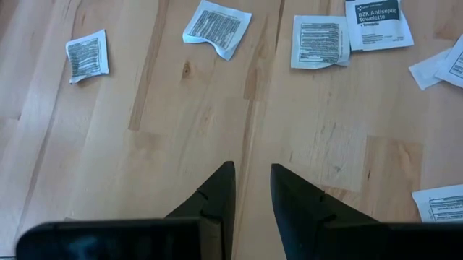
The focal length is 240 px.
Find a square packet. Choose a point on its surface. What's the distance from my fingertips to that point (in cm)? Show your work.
Where the fingertips would meet: pixel (255, 172), depth ≈ 11.0 cm
Square packet: pixel (377, 21), depth ≈ 20.7 cm
Forward = object depth - fingertip depth = 20.7 - 11.0 = 9.7 cm
Right of the fingertips ≈ 11.8 cm
Down from the fingertips ≈ -11.8 cm
Total distance = √(forward² + right² + down²) = √(9.7² + 11.8² + (-11.8)²) = 19.3 cm
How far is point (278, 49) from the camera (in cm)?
22.0
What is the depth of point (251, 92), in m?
0.218
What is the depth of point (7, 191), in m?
0.243
